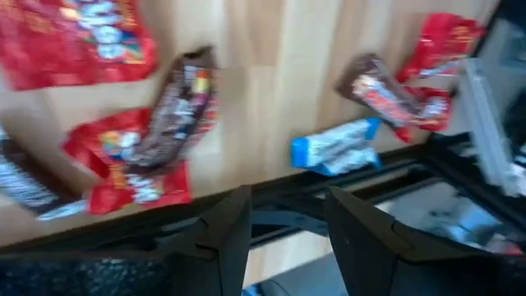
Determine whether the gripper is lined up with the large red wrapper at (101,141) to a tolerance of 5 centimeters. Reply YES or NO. NO
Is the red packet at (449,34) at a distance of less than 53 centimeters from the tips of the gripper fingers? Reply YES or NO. YES
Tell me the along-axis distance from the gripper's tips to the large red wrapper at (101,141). Around 5.3 centimeters
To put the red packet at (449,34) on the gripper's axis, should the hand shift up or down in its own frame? Up
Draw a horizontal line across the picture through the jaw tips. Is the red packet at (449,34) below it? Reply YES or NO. NO
